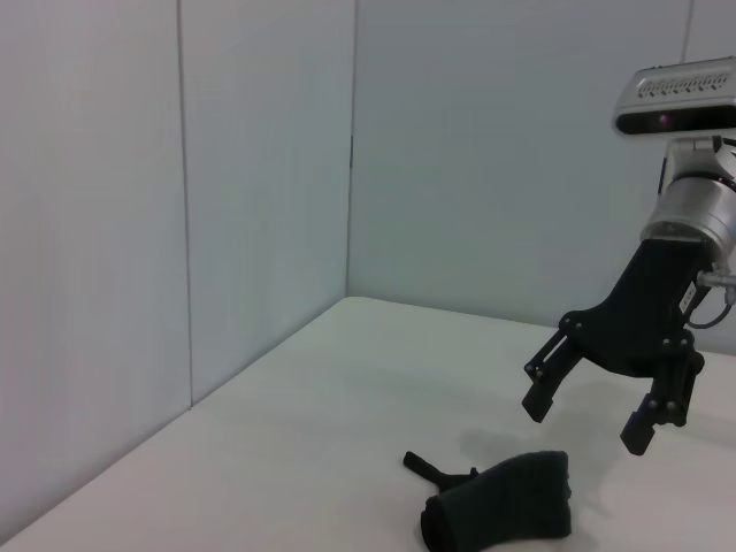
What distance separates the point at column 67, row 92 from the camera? 18.5 inches.
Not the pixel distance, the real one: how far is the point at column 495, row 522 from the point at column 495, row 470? 1.4 inches.
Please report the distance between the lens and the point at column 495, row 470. 20.3 inches.
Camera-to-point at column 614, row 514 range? 21.4 inches.
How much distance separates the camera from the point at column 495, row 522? 19.8 inches.
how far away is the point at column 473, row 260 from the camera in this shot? 37.4 inches.
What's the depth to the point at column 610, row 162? 33.7 inches.
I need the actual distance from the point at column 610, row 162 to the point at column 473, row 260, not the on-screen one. 8.3 inches.
